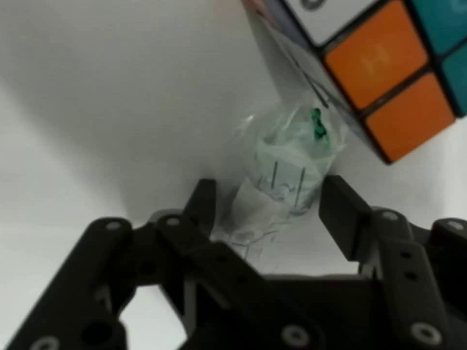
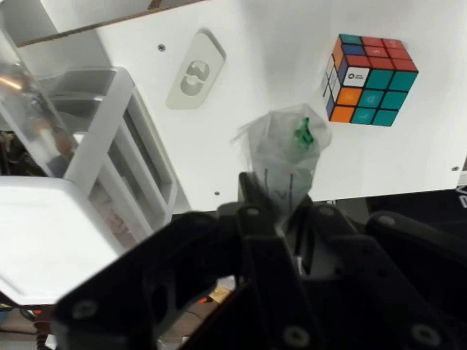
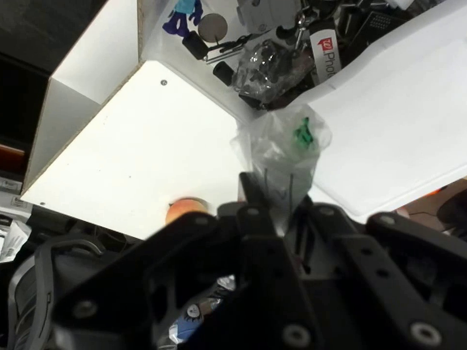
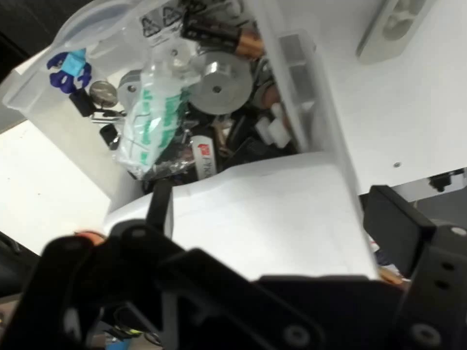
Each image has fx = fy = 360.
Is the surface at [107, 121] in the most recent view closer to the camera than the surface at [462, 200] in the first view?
nope
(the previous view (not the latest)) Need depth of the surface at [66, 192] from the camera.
53.7cm
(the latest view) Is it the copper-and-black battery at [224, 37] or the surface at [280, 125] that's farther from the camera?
the surface at [280, 125]
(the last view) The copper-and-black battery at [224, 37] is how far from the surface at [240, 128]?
6.6cm
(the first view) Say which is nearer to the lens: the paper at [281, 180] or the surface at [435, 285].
the surface at [435, 285]
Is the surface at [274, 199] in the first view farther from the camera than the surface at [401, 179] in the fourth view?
nope
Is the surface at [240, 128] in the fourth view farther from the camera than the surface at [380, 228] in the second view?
yep
